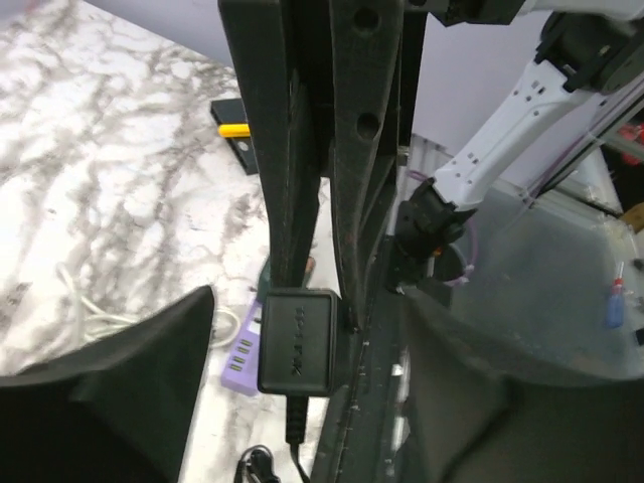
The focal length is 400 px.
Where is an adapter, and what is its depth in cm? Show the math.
Position in the image: (305, 339)
Edges: (302, 395), (309, 290)
Span in the image = √((309 − 302)² + (395 − 290)²) = 105 px
Actual span ≈ 3.4 cm
Distance = focal length × actual span / span in the image = 400 × 3.4 / 105 = 13.0 cm
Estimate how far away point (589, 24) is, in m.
0.376
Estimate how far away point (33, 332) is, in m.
0.424
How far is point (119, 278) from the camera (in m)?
0.487
